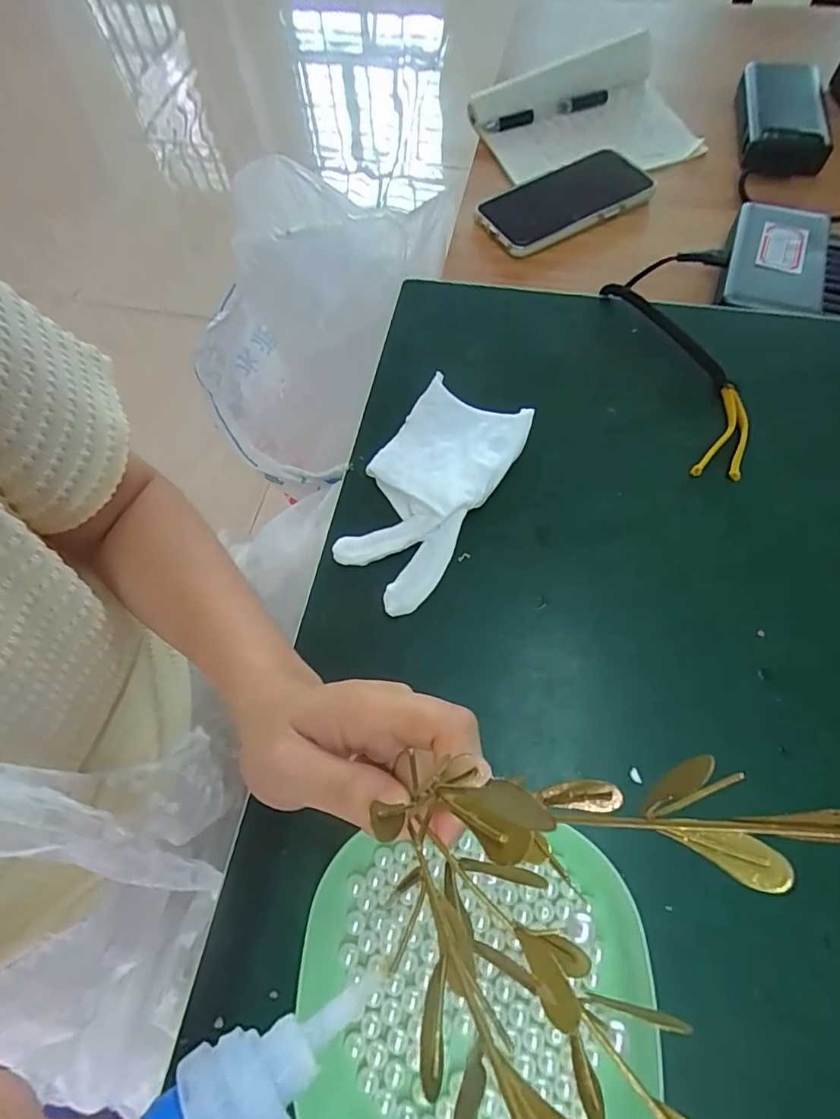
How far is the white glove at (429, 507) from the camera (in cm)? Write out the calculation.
Opposite edges: (525, 409), (392, 618)
Physical span ≈ 15.9 cm
Apparent span = √((525 − 392)² + (618 − 409)²) = 248 px
Focal length ≈ 530 px
Distance from the camera = focal length × physical span / apparent span = 530 × 15.9 / 248 = 34.0 cm
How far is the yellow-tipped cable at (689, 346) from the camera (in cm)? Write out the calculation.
Opposite edges: (639, 294), (734, 482)
Physical span ≈ 14.9 cm
Apparent span = √((734 − 639)² + (482 − 294)²) = 211 px
Distance from the camera = focal length × physical span / apparent span = 530 × 14.9 / 211 = 37.4 cm
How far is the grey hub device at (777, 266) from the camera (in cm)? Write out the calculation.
Opposite edges: (720, 272), (839, 272)
Physical span ≈ 10.0 cm
Apparent span = 839 − 720 = 119 px
Distance from the camera = focal length × physical span / apparent span = 530 × 10.0 / 119 = 44.5 cm
